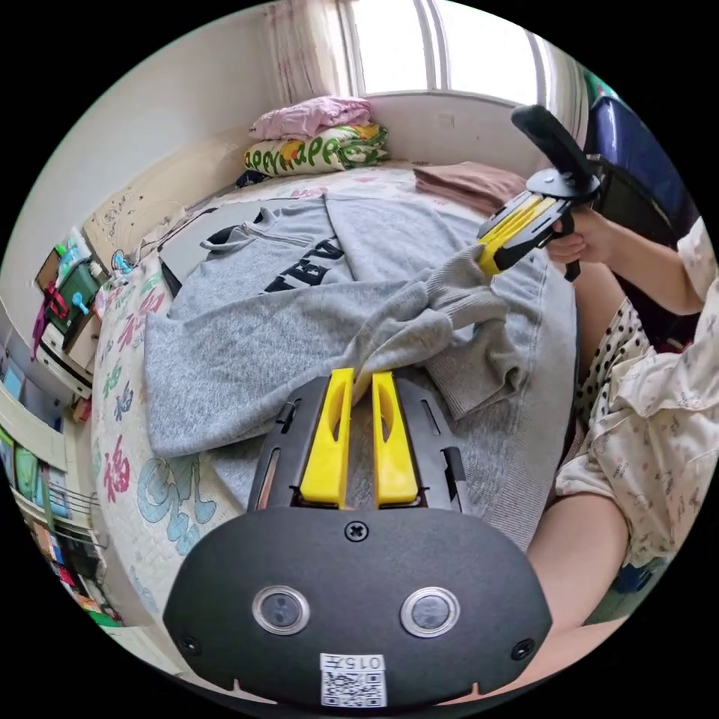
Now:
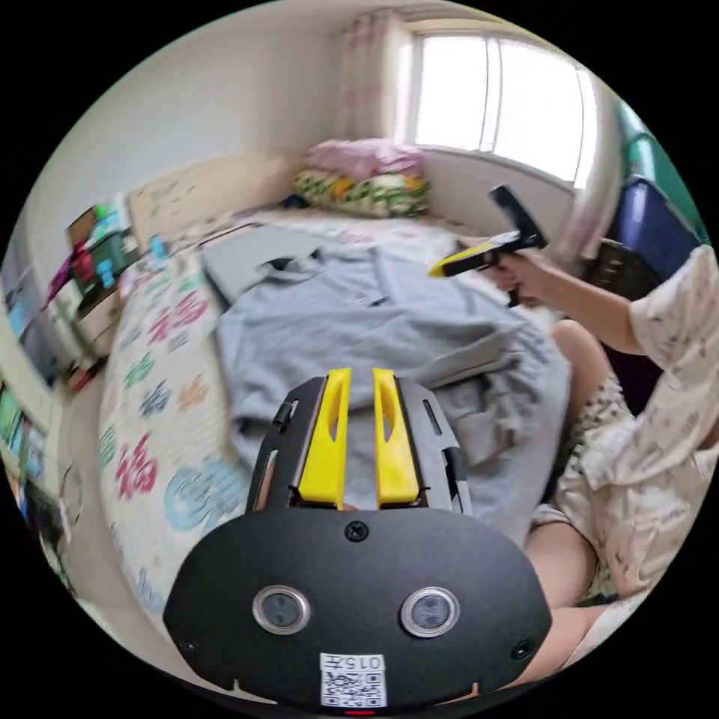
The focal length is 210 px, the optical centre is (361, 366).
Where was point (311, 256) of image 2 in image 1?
[258, 219]
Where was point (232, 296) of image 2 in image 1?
[180, 280]
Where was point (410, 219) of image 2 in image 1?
[371, 167]
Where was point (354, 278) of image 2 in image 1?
[301, 227]
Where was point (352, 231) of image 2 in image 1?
[306, 188]
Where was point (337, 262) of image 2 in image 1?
[283, 216]
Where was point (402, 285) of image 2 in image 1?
[353, 221]
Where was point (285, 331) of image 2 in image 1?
[226, 297]
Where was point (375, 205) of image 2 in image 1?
[329, 159]
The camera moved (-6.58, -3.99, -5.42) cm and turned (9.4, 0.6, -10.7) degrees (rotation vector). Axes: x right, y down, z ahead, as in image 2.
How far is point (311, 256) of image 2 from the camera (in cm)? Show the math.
Same point in image 1: (258, 219)
Lens distortion: too large to triangulate
Depth ≈ 55.3 cm
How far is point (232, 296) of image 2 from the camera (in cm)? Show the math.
Same point in image 1: (180, 280)
Lens distortion: too large to triangulate
Depth ≈ 44.6 cm
